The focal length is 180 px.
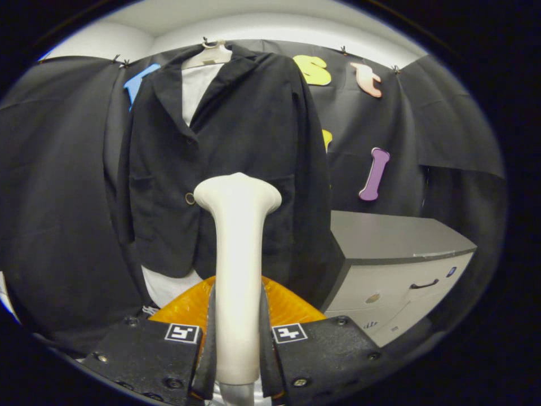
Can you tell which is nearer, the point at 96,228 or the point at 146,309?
the point at 96,228

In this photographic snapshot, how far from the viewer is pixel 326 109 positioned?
0.68m

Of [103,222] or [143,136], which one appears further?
[103,222]

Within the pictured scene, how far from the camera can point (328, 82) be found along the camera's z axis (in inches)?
25.21

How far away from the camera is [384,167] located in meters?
0.76

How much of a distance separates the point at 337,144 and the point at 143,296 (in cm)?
173.0

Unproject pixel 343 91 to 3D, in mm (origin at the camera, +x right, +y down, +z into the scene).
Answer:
(383, -607, 651)

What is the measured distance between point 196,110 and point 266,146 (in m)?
0.16

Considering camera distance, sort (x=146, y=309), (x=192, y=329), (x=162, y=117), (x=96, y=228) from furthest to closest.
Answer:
(x=146, y=309) → (x=96, y=228) → (x=162, y=117) → (x=192, y=329)

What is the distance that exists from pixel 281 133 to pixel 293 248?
24.6cm

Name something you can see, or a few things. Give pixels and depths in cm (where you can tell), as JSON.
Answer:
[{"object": "black jacket", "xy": [235, 146], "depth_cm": 30.1}, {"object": "garment steamer", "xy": [237, 247], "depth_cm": 12.3}, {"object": "white hanger", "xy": [208, 55]}, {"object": "white shirt", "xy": [197, 90], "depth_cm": 28.3}, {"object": "grey drawer cabinet", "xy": [399, 254]}]

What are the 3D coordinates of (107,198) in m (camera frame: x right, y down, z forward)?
(-0.849, -0.031, 0.667)

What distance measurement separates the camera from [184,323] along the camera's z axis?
6.5 cm

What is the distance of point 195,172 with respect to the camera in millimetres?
301

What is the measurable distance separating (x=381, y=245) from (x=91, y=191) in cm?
111.8

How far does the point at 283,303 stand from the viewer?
0.320 ft

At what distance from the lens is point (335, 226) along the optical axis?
405 millimetres

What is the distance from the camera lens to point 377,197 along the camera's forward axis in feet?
2.68
